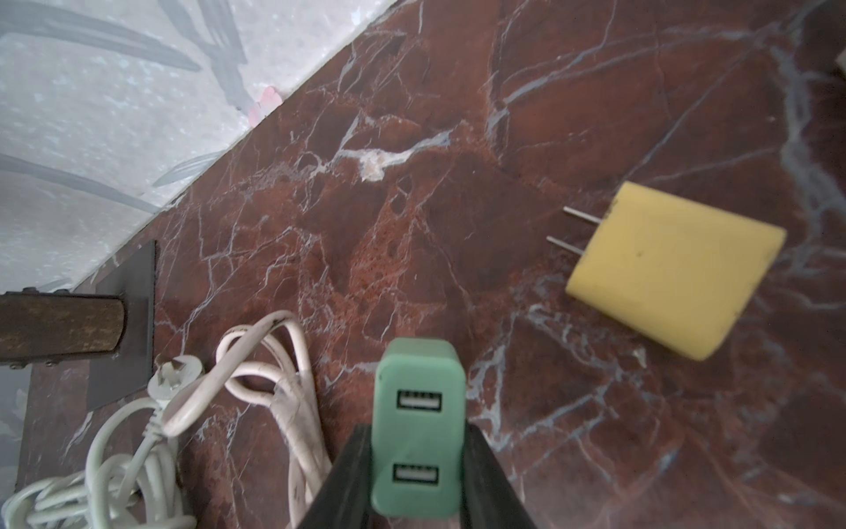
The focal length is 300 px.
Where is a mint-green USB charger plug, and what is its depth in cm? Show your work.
Location: (421, 379)
Edges: (372, 425), (464, 430)
Span in pixels = √((464 - 372)² + (430 - 425)²) = 92 px
Actual span ≈ 2.5 cm
Distance = focal length × actual span / span in pixels = 300 × 2.5 / 92 = 8.2 cm
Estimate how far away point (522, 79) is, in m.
0.153
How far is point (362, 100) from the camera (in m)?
0.207
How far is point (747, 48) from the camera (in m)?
0.113
